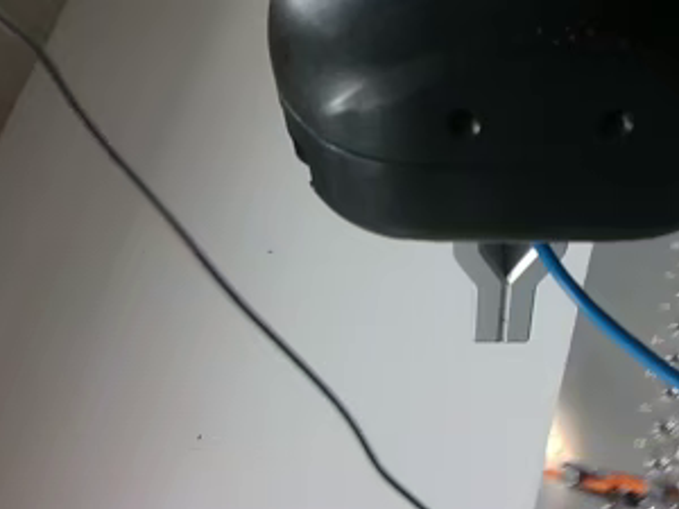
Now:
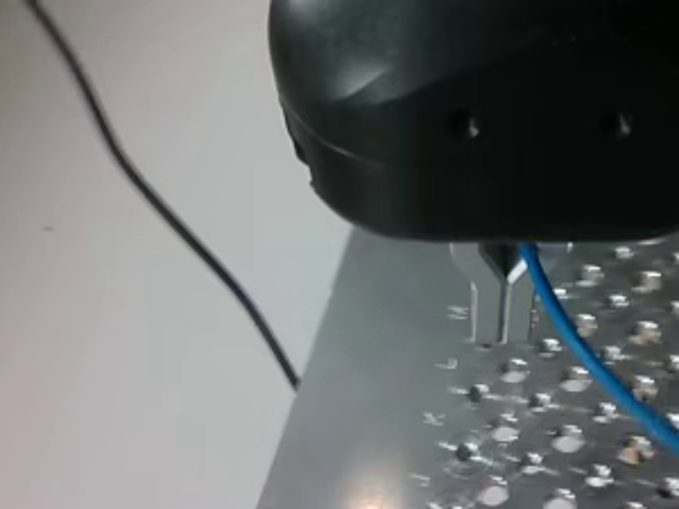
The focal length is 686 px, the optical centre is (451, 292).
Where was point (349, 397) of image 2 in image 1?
out of view
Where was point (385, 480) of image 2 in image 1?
out of view
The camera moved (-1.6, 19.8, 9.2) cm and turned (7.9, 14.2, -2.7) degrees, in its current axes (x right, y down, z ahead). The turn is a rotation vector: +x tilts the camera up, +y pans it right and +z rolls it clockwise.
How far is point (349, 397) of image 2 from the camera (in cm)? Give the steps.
Match in image 1: out of view, so can't triangulate
Depth ≈ 23.2 cm
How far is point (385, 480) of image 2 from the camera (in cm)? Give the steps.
Match in image 1: out of view, so can't triangulate
Depth ≈ 21.5 cm
